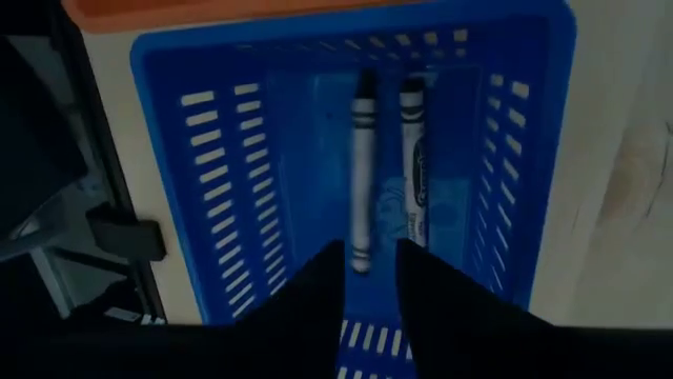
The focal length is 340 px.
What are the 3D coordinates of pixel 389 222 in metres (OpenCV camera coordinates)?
(0.023, 0.014, 0.155)

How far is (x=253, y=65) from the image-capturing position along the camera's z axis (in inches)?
5.35

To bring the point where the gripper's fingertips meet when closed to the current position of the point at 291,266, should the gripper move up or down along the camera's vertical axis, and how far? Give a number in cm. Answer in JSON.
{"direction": "down", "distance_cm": 2.2}

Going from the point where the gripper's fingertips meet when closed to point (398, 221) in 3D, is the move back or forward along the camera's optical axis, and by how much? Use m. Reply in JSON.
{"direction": "forward", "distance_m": 0.045}

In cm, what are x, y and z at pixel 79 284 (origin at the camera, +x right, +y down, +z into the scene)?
(-146.4, 52.8, 192.0)

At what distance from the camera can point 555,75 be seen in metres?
0.067

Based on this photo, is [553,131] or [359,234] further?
[359,234]

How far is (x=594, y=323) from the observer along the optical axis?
0.476 ft

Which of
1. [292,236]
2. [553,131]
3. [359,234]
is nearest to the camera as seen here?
[553,131]

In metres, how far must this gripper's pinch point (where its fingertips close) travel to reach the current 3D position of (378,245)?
0.054

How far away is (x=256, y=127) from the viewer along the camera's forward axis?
14.6 cm

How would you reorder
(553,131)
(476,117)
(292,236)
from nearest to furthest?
(553,131)
(476,117)
(292,236)

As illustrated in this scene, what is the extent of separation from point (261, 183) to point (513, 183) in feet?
0.338

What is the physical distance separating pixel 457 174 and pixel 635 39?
0.221 feet

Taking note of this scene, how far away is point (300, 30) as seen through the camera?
0.261 ft

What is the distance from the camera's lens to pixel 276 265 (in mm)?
171

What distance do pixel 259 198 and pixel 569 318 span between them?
0.479ft

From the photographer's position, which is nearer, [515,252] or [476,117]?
[515,252]

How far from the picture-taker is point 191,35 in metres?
0.089

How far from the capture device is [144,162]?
0.195 metres

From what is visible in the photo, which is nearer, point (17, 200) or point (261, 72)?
point (261, 72)

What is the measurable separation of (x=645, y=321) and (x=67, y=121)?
0.992 metres

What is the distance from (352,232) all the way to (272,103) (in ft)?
0.220

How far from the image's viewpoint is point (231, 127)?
13.4cm

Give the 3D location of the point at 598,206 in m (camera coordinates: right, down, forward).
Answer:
(0.097, 0.006, 0.127)

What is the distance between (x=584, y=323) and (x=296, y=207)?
13.8 centimetres

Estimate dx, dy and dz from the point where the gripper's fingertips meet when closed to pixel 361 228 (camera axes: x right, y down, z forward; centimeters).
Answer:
(0.0, -0.2, 4.2)
